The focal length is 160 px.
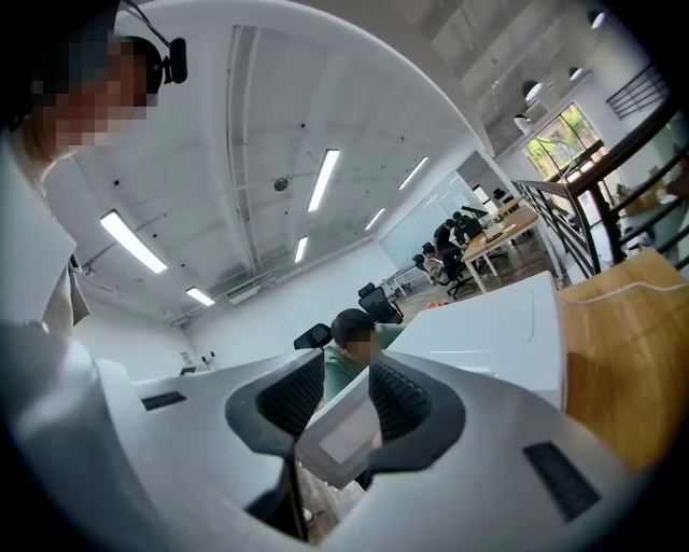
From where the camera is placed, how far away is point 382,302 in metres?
2.795

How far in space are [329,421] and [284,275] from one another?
196.98 inches

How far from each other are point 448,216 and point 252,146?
5.145 meters

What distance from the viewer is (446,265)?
247.2 cm

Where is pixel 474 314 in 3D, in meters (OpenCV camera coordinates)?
(0.315, 0.101, 0.331)

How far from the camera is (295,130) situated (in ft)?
6.413

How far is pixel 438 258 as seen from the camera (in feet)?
9.037

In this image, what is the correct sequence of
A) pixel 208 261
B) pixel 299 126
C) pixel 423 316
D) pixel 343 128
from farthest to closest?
pixel 208 261
pixel 343 128
pixel 299 126
pixel 423 316

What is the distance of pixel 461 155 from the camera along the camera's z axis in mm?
3341

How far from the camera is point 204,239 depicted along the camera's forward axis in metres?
2.547

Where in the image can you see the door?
(338, 436)

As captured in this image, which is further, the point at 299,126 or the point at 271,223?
the point at 271,223

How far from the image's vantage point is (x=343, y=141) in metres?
2.692

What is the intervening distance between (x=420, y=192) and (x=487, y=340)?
574.6 centimetres

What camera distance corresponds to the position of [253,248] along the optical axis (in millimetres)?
3890

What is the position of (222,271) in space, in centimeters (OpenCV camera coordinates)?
(-324.4, -5.2, 368.2)

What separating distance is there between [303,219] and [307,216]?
0.148m

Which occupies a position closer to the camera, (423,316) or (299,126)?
(423,316)
